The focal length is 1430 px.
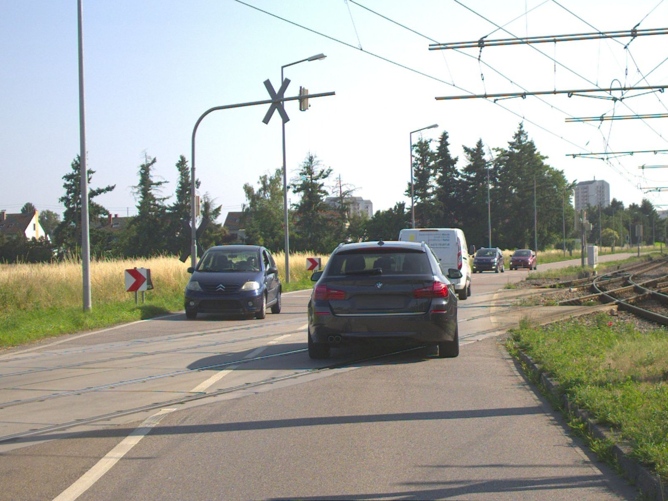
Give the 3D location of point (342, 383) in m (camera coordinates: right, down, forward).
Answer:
(0.08, 1.33, 14.34)

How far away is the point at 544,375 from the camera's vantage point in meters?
14.9

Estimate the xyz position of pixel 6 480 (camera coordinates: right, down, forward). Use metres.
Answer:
(-1.97, 1.37, 8.62)

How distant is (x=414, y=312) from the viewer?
54.3 feet

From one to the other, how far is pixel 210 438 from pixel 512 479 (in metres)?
2.56

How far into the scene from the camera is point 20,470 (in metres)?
9.01

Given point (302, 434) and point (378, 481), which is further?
point (302, 434)

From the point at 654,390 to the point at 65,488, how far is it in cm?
537

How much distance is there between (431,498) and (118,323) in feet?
61.9

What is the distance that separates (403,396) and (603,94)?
28751 mm

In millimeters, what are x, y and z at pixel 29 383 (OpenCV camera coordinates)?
(-3173, 1380, 14952)

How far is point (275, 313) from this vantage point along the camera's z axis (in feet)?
98.4

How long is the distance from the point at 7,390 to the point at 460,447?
5870mm

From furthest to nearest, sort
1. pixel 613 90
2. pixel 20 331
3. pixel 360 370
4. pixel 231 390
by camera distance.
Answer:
pixel 613 90
pixel 20 331
pixel 360 370
pixel 231 390

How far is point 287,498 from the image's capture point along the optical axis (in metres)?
8.17

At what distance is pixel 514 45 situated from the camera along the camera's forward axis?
41172 millimetres

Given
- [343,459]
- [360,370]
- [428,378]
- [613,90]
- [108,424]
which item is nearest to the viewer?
[343,459]

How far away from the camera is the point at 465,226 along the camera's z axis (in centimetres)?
3821

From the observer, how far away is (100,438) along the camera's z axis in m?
10.5

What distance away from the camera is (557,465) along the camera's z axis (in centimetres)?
938

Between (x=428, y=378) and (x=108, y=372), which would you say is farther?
(x=108, y=372)

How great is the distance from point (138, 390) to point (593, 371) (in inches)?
174

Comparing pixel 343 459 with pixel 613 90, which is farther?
pixel 613 90
